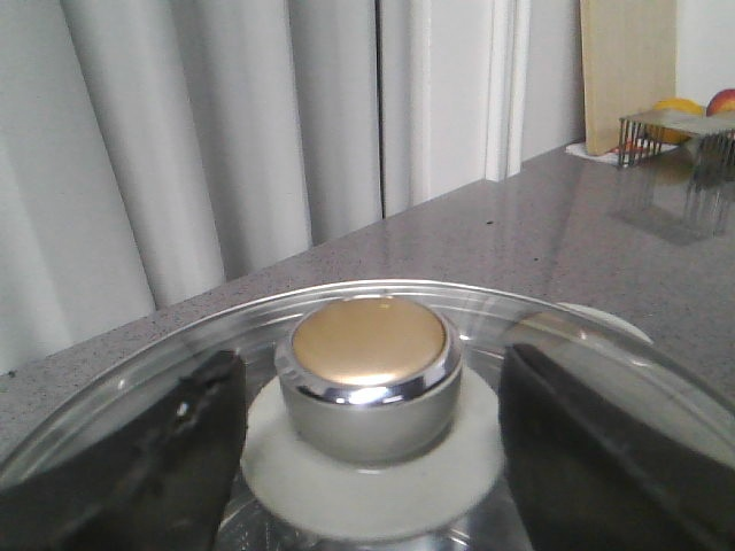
what depth is pixel column 90, row 388 at
Measure in inches.
Answer: Seen from the camera, pixel column 90, row 388 lies at a depth of 8.1 inches.
At what distance from the camera does pixel column 292, row 309 appear? Measure in inches.
Answer: The z-distance from the camera to pixel column 292, row 309 is 10.4 inches.
i need the depth for pixel column 46, row 506
Measure in inches.
Answer: Looking through the camera, pixel column 46, row 506 is about 2.3 inches away.
I'd like to know the distance between pixel column 405, row 62 and pixel column 46, row 506. Measure in inches.
Answer: Measured point to point, pixel column 405, row 62 and pixel column 46, row 506 are 26.7 inches apart.
How far away from the viewer does pixel column 56, row 254 sit? Measure in inches.
Answer: The camera sees pixel column 56, row 254 at a depth of 18.0 inches.
Need to know the nearer one: pixel column 300, row 443 or pixel column 405, row 62.
Answer: For pixel column 300, row 443 versus pixel column 405, row 62, closer to the camera is pixel column 300, row 443.
What's the depth of pixel column 394, row 352 in this frame? Measure in inches.
Answer: The distance between the lens and pixel column 394, row 352 is 4.5 inches.
